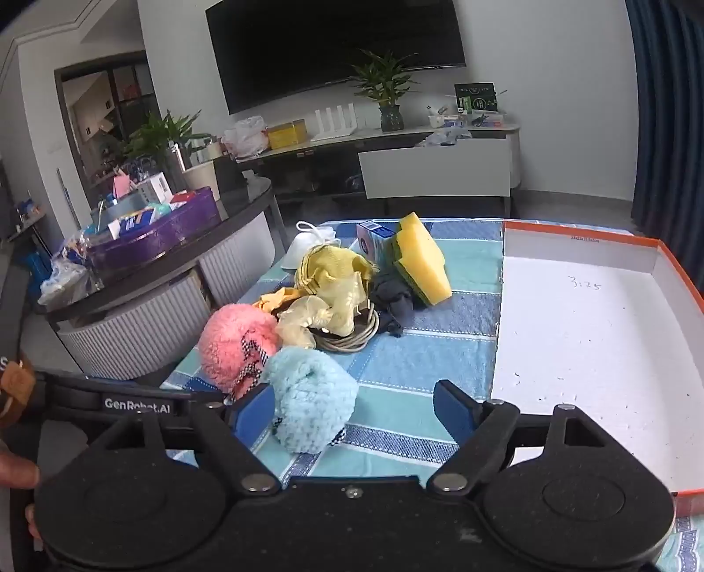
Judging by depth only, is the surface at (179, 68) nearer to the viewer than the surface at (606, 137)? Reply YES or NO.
NO.
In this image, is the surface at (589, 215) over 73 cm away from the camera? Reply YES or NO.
YES.
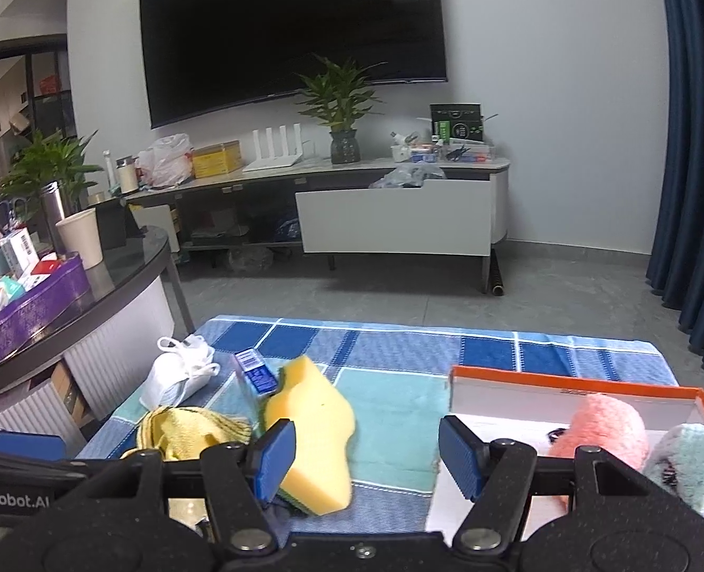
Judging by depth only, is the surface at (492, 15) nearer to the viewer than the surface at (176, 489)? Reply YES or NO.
NO.
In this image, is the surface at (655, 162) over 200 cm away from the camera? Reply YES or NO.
NO.
